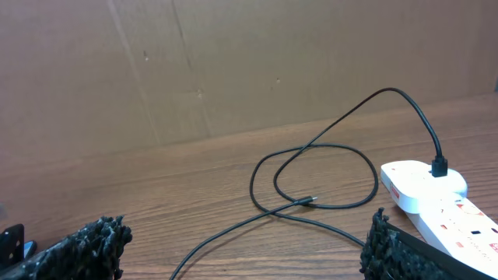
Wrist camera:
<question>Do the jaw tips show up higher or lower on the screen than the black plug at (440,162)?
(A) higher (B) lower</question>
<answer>(B) lower</answer>
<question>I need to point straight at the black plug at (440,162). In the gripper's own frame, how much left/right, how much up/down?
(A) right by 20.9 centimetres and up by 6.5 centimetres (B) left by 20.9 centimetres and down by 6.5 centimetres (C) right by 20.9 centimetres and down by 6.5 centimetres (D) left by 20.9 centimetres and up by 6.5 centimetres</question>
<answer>(C) right by 20.9 centimetres and down by 6.5 centimetres</answer>
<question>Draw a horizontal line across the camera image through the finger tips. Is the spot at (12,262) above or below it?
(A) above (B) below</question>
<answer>(B) below</answer>
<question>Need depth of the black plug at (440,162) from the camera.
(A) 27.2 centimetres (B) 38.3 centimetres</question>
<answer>(A) 27.2 centimetres</answer>
